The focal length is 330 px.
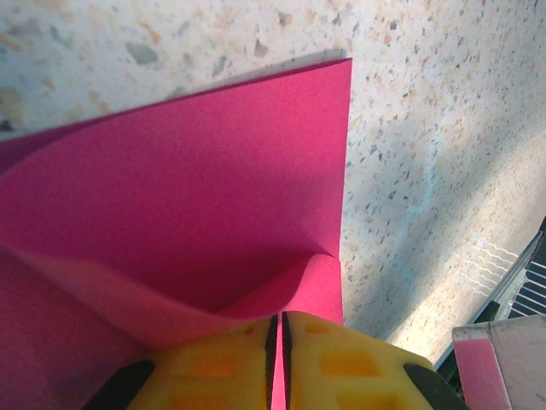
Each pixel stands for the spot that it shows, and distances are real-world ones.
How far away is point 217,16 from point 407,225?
0.369 feet

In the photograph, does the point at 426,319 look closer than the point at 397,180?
No

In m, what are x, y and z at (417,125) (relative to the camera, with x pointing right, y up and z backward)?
(0.048, 0.026, -0.110)

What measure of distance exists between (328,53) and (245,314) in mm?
62

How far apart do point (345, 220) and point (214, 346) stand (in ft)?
0.175

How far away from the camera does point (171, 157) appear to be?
2.14 inches

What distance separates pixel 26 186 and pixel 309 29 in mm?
55

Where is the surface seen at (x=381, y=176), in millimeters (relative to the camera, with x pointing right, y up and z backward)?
(35, 9, -106)

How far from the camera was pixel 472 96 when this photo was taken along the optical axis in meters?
0.133

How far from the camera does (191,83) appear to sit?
53 millimetres

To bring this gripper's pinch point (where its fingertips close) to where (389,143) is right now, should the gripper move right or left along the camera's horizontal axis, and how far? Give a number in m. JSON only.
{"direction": "right", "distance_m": 0.035}

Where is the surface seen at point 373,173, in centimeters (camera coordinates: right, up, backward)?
(3.1, 0.9, -10.2)

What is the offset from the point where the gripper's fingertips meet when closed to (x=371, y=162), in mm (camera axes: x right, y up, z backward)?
(28, 47, -6)

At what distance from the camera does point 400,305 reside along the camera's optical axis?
172 millimetres

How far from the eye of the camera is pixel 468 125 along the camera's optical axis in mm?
142

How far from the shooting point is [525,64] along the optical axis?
162 millimetres

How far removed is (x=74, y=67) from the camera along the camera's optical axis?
4.2cm

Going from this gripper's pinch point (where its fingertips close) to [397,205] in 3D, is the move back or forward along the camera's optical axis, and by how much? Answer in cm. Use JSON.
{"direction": "forward", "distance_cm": 3.0}

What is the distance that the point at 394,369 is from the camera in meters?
0.060

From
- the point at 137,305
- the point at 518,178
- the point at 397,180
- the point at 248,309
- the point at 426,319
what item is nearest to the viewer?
the point at 137,305

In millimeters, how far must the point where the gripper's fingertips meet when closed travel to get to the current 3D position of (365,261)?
46

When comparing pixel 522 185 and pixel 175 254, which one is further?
pixel 522 185

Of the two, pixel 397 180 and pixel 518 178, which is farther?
pixel 518 178

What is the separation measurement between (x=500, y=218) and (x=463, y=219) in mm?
102

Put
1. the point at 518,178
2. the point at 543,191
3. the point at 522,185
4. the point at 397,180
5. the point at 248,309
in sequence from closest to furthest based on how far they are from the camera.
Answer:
the point at 248,309 < the point at 397,180 < the point at 518,178 < the point at 522,185 < the point at 543,191

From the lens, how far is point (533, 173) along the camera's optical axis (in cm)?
29.2

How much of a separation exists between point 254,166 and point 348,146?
1.29 inches
